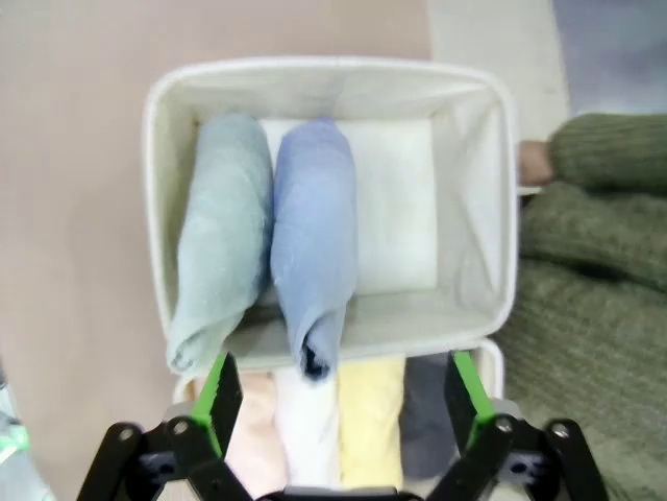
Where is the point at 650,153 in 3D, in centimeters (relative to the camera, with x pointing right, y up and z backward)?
(31.2, 10.5, -26.9)

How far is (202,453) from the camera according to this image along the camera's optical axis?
81 mm

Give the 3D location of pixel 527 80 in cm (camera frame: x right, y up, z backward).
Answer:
(80.5, 74.5, -131.4)

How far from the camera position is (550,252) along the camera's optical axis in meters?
0.371

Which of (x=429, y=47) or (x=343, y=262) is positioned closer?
(x=343, y=262)

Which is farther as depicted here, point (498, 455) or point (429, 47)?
point (429, 47)

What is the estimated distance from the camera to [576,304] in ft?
1.048

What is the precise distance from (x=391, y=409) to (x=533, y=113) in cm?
145.4

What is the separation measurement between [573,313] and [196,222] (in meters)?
0.349

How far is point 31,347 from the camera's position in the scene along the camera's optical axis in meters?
0.367

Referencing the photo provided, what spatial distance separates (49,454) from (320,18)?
688 millimetres

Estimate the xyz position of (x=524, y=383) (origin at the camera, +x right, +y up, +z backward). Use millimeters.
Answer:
(212, -138, -371)

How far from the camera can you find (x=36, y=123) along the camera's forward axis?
33.3 cm

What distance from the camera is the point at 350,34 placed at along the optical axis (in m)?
0.375

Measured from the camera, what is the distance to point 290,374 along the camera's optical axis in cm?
33.6

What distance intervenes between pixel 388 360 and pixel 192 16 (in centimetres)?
42.6

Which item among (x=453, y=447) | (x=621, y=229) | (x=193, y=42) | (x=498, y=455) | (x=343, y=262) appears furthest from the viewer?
(x=453, y=447)

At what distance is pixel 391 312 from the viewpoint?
35.7 centimetres

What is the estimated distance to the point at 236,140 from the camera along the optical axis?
1.052 feet

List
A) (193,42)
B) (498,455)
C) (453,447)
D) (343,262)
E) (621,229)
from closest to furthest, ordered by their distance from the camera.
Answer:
(498,455) < (343,262) < (621,229) < (193,42) < (453,447)

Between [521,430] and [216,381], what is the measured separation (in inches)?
3.74

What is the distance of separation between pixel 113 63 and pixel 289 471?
488 millimetres
